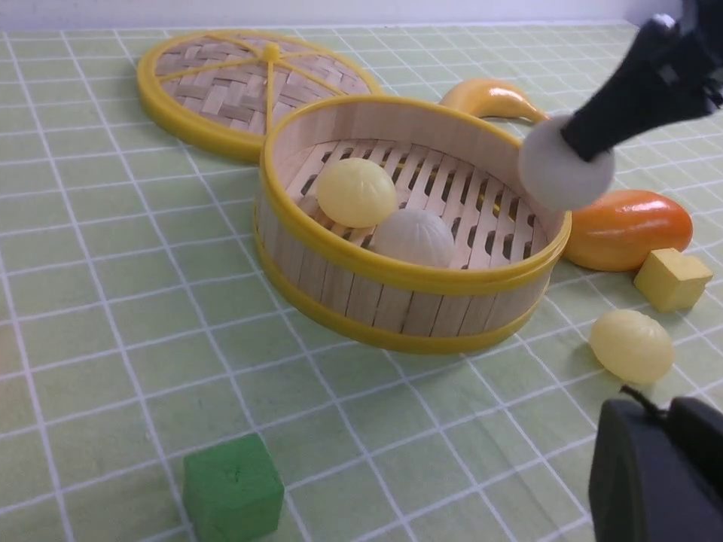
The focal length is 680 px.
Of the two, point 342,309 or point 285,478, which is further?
point 342,309

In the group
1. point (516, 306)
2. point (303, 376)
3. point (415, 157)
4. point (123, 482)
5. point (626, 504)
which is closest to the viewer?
point (626, 504)

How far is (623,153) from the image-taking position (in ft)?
2.314

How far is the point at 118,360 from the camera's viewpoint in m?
0.382

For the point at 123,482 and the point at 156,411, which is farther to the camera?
the point at 156,411

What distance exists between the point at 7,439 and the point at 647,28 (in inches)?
14.64

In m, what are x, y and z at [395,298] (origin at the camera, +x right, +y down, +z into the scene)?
(0.020, 0.016, 0.402)

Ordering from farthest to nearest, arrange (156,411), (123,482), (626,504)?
(156,411), (123,482), (626,504)

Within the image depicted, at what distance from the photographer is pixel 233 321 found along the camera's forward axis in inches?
16.52

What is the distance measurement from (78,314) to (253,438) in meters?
0.149

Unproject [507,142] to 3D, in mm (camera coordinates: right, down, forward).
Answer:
(118, -103, 544)

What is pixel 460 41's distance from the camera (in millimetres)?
864

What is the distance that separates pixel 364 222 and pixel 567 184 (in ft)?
0.442

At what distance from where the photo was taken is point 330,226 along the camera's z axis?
0.461 meters

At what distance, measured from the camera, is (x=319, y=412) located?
0.380 meters

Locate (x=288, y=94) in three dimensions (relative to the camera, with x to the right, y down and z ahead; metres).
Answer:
(-0.063, -0.153, 0.594)

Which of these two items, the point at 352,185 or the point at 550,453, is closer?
the point at 550,453

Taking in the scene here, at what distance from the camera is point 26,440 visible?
0.336 metres

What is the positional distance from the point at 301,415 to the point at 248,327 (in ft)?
0.238

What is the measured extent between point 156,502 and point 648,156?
606 millimetres

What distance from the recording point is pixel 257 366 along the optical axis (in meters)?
0.396

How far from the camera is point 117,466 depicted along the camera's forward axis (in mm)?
334

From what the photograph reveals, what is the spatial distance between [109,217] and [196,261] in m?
0.071
